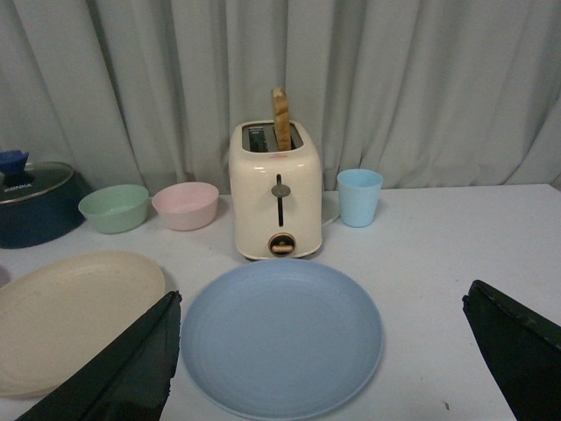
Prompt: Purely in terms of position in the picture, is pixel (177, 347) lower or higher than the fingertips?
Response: Lower.

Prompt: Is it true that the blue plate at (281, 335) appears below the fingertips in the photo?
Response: Yes.

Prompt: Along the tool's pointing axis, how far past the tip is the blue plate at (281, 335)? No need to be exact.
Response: 21 centimetres.

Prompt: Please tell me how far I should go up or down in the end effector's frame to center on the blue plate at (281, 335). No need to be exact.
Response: 26 centimetres down.

